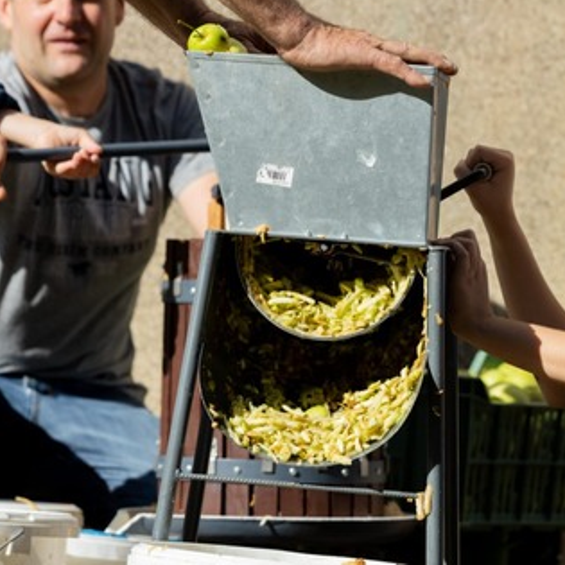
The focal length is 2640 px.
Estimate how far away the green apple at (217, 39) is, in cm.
447.1
